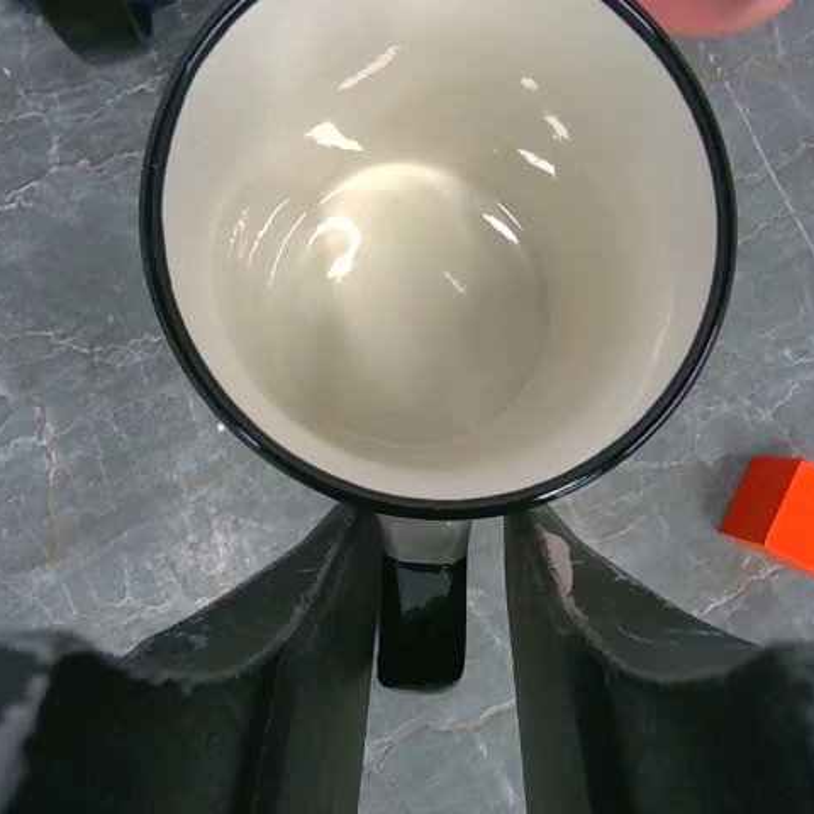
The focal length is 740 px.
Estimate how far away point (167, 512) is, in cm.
19.3
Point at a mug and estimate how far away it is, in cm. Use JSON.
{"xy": [436, 195], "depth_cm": 13.7}
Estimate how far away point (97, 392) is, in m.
0.192
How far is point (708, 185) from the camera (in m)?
0.111
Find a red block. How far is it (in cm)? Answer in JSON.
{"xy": [801, 512], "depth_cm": 18.7}
